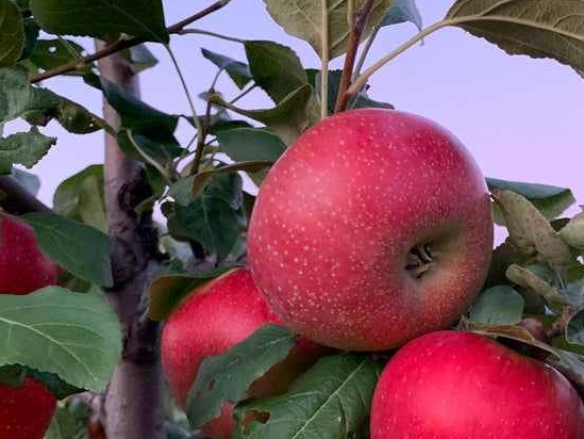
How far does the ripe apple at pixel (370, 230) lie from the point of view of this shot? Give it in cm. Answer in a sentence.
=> I'd estimate 36.3 centimetres.
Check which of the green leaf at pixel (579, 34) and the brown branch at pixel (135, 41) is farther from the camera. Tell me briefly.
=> The brown branch.
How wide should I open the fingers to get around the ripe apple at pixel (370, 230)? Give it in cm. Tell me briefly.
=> Looks like 7.7 centimetres.
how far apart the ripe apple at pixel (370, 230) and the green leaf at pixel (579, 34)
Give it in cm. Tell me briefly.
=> Close to 9.2 centimetres.
